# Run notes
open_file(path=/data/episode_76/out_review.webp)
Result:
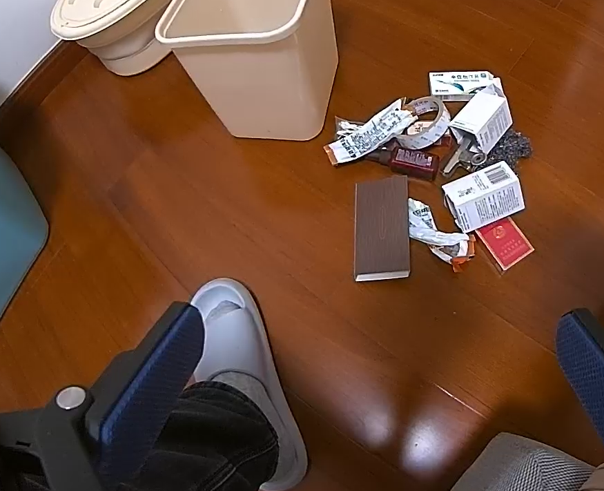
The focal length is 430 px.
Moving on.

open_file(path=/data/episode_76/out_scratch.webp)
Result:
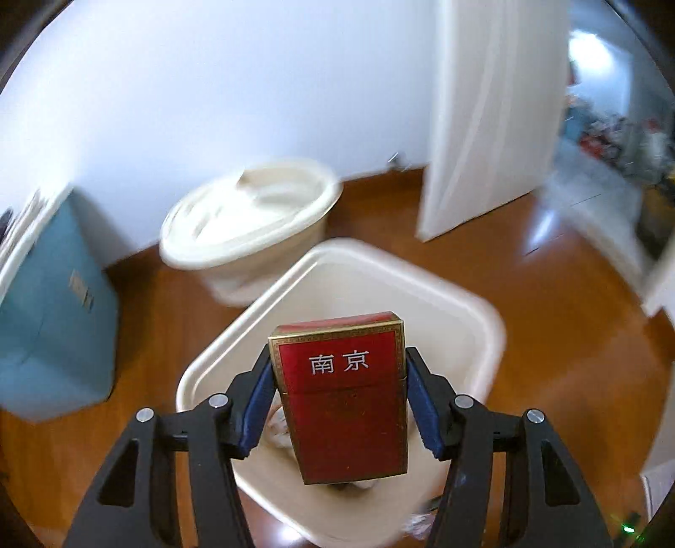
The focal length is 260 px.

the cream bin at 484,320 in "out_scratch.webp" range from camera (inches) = 9.0
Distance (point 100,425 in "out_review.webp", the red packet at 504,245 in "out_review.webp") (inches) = 21.9
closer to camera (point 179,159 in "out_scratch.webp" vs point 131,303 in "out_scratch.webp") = point 179,159 in "out_scratch.webp"
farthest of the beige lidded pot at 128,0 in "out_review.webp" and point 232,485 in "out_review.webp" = beige lidded pot at 128,0 in "out_review.webp"
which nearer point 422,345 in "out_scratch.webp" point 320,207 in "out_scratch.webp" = point 422,345 in "out_scratch.webp"
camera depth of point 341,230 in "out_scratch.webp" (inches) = 29.7
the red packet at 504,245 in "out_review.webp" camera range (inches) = 21.0
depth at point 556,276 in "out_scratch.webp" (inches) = 24.2
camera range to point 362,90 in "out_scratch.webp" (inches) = 21.4
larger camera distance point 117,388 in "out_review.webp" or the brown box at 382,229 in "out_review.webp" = brown box at 382,229 in "out_review.webp"
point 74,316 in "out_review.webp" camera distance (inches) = 26.6
